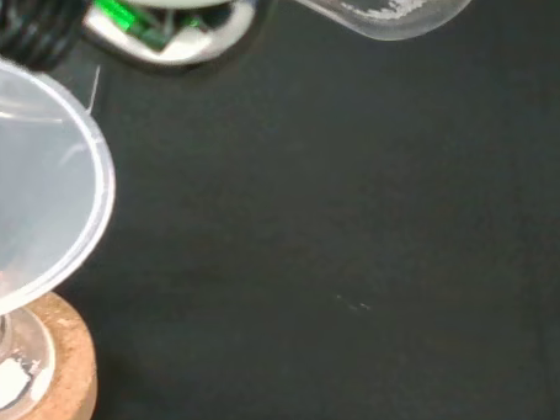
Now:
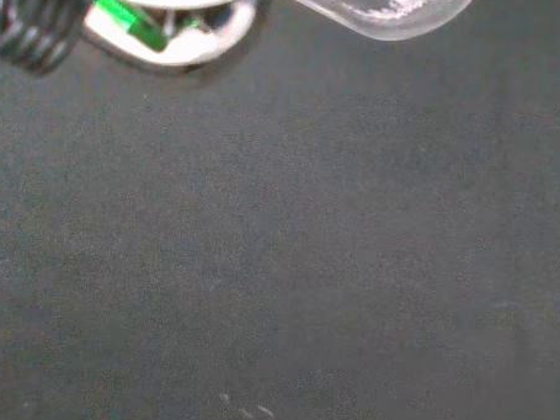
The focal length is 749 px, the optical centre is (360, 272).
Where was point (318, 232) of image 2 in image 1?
[387, 192]
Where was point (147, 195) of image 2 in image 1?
[270, 167]
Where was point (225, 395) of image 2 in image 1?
[336, 295]
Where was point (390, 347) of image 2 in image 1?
[443, 268]
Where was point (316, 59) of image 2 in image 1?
[375, 77]
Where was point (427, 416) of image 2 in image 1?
[472, 312]
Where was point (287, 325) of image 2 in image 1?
[372, 252]
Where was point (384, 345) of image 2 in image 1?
[439, 266]
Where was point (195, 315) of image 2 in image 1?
[310, 245]
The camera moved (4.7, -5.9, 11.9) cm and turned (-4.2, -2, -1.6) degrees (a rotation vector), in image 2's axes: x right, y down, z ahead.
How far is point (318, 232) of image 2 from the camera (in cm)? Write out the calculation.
In image 1: (387, 192)
Lens distortion: small
Corrected for the turn = (387, 192) rotated by (4.2, 2, 1.6) degrees = (417, 137)
Shift in x = 417 - 318 = 99 px
Pixels from centre = 417 - 360 = 57 px
Depth = (focal length * move right - pixels from centre * move ahead) / shift = (749 * 4.7 - 57 * 11.9) / 99 = (3520.3 - 678.3) / 99 = 2842 / 99 = 28.7 cm
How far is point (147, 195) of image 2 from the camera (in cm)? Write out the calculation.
In image 1: (270, 167)
Lens distortion: small
Corrected for the turn = (270, 167) rotated by (4.2, 2, 1.6) degrees = (299, 109)
Shift in x = 299 - 147 = 152 px
Pixels from centre = 299 - 360 = -61 px
Depth = (focal length * move right - pixels from centre * move ahead) / shift = (749 * 4.7 - (-61) * 11.9) / 152 = (3520.3 - (-725.9)) / 152 = 4246.2 / 152 = 27.9 cm
